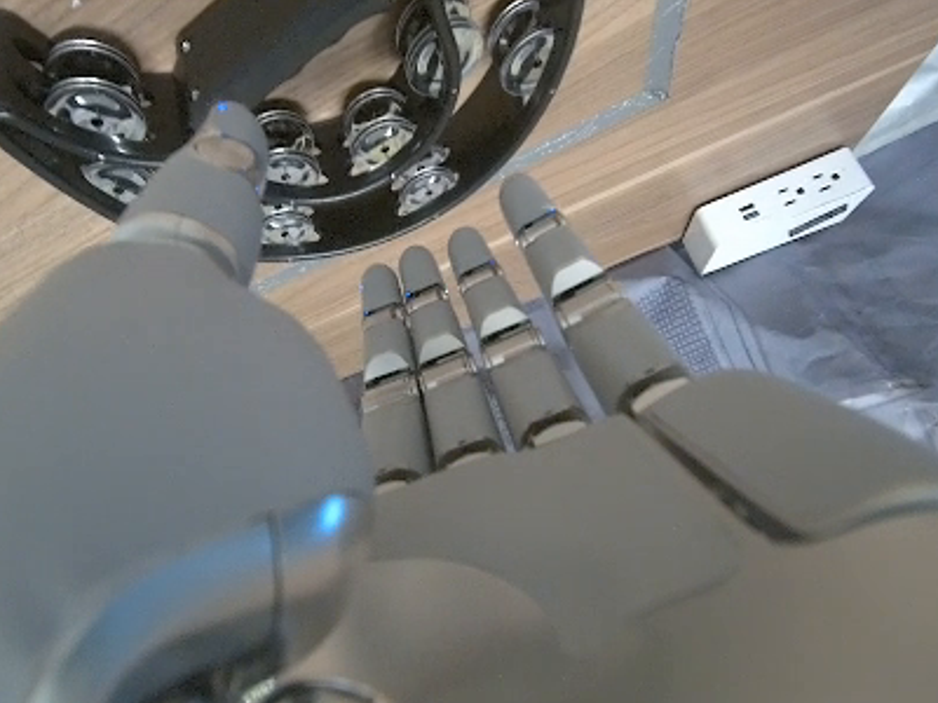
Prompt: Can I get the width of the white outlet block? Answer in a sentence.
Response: Side to side, the width of the white outlet block is about 6.7 cm.

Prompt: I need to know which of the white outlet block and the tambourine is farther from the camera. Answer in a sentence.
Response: Between the white outlet block and the tambourine, the object deeper in the scene is the white outlet block.

